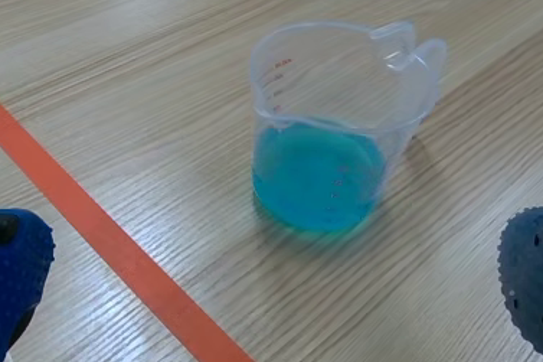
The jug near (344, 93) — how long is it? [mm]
112 mm

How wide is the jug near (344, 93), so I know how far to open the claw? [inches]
3.1 in

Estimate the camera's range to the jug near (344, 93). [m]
0.334 m

